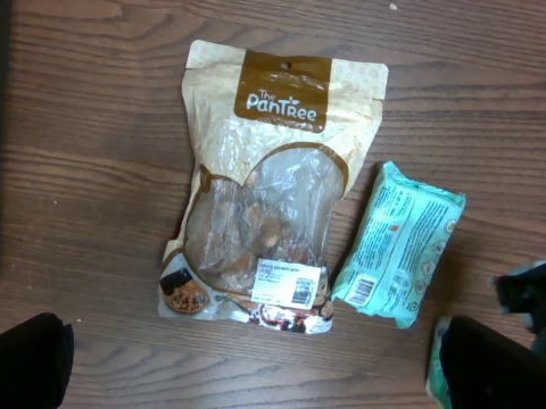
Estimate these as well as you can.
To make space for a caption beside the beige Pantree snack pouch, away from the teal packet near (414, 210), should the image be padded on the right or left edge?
left
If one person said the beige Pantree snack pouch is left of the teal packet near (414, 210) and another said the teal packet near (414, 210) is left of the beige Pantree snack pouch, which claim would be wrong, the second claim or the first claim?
the second claim
